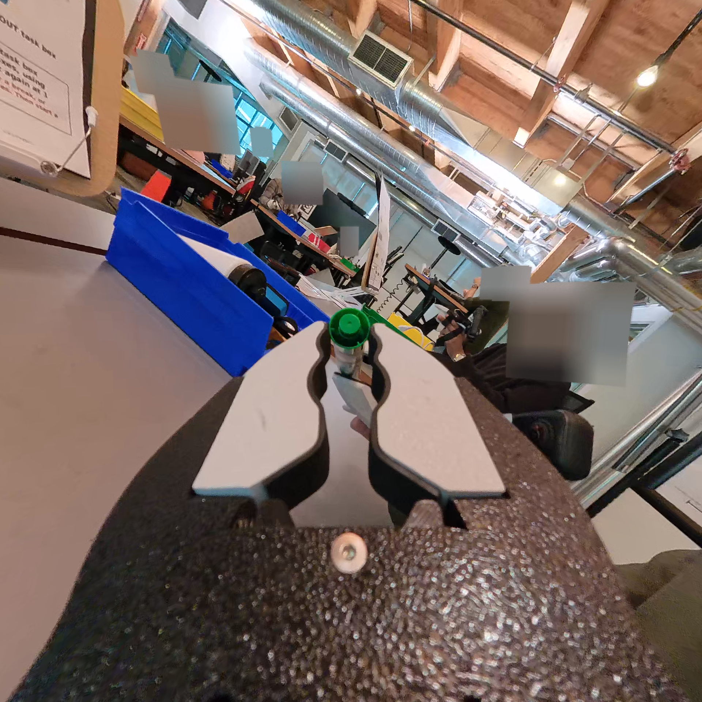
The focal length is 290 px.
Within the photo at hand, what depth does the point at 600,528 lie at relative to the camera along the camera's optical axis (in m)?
2.800

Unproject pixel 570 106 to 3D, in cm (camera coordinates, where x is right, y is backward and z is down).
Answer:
(222.0, -297.8, -247.1)

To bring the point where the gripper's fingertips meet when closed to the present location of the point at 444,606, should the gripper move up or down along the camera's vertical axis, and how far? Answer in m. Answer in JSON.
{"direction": "down", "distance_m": 0.048}

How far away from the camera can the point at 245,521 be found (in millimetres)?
61

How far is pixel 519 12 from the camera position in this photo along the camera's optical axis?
8.603ft

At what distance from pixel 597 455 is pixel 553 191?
9.785 feet

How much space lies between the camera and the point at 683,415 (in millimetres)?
2670

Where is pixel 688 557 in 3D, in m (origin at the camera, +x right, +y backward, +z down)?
(0.325, -0.284, 0.199)

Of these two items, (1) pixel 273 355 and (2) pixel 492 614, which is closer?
(2) pixel 492 614

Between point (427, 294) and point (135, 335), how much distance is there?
2.821 metres

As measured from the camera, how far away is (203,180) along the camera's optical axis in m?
1.976

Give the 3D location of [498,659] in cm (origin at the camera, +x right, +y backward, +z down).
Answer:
(1.9, -3.9, 4.1)

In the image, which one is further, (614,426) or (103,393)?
(614,426)

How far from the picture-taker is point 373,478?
77 millimetres

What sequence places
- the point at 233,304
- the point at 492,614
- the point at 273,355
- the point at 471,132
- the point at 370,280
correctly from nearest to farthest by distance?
the point at 492,614 → the point at 273,355 → the point at 233,304 → the point at 370,280 → the point at 471,132

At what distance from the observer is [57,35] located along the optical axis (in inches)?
11.04

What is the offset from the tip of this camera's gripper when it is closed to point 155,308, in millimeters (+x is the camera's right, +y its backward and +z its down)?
(-267, -260, -48)

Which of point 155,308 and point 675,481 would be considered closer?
point 155,308

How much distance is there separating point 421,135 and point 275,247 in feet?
16.126

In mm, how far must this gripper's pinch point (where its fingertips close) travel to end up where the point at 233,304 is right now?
264

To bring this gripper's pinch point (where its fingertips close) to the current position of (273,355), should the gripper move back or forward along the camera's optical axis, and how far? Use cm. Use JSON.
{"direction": "back", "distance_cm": 4.0}

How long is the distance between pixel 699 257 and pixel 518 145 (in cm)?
192.2

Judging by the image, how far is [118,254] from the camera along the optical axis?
0.409 metres

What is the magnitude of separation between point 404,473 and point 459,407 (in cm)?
2.7

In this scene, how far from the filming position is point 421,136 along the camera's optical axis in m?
4.543

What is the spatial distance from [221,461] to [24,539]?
0.179 m

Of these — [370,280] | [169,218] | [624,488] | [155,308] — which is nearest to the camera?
[155,308]
